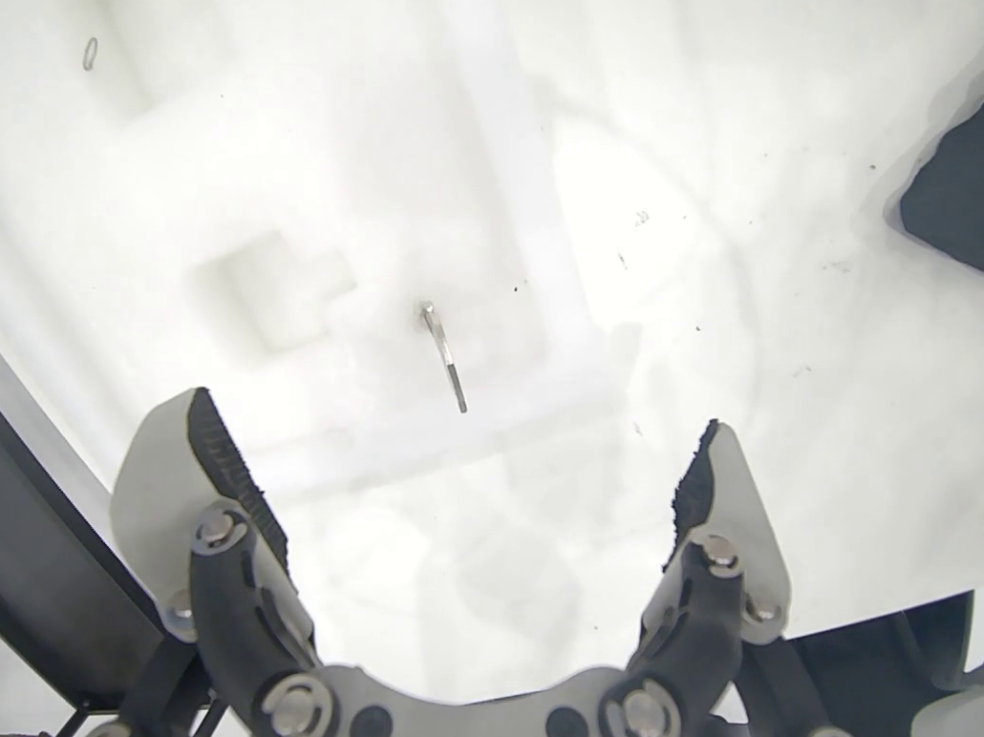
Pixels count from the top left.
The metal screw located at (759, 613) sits 3 inches from the camera.
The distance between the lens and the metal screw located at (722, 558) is 3 inches.
